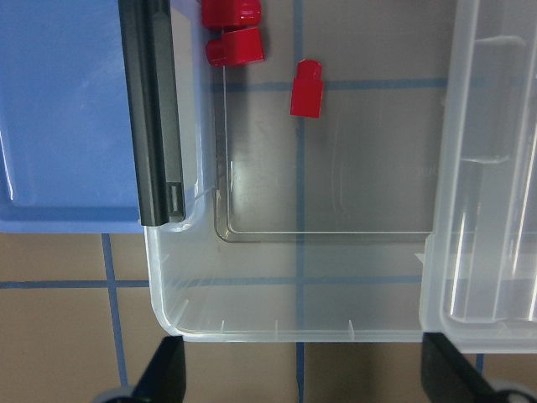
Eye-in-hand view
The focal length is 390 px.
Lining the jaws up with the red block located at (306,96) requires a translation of 0.9 inches to the right and 5.4 inches up.
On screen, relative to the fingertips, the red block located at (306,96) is higher.
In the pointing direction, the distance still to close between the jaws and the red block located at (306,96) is 10.0 inches.
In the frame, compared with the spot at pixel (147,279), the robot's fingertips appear lower.
